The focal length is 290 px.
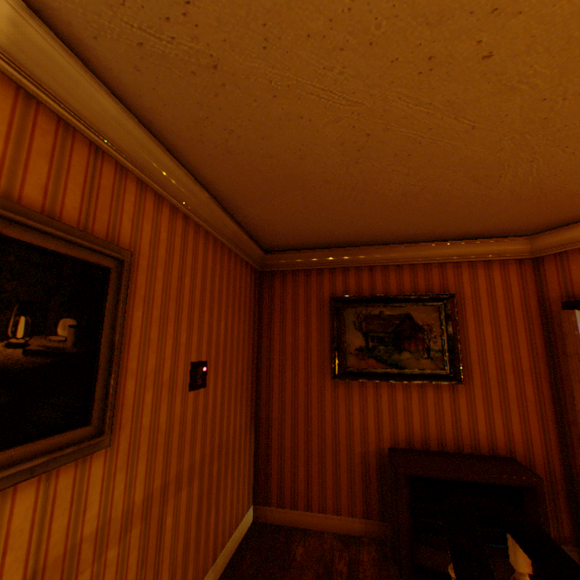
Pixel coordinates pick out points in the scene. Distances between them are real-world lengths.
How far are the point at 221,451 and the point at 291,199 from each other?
7.73ft

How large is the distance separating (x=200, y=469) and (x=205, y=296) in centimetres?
139

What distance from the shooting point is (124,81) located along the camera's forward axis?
136cm

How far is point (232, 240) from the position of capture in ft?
9.69

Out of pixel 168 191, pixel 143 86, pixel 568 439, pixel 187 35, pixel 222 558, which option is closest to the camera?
pixel 187 35

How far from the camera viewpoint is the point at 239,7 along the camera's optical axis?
3.48 ft

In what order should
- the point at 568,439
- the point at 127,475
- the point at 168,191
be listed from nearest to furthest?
the point at 127,475, the point at 168,191, the point at 568,439

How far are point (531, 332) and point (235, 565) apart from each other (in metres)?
3.76

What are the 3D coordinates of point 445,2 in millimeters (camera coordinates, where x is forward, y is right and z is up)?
(1038, 556, 1030)

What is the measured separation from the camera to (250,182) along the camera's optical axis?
2.20 meters

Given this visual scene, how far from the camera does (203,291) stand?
2447 mm

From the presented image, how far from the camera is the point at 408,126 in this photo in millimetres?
1626

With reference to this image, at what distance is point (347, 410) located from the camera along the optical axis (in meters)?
3.36

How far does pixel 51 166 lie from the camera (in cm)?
123

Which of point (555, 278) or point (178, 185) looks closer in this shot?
point (178, 185)

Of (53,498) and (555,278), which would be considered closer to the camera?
(53,498)

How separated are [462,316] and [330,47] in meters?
3.04

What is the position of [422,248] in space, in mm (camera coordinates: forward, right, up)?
(3424, 1567, 487)

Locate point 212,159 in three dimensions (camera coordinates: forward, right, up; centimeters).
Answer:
(193, -51, 87)

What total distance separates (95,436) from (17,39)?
1.62 metres

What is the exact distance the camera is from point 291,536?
3.08 meters

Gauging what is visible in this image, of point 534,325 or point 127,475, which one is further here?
point 534,325

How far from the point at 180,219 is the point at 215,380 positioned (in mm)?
1410
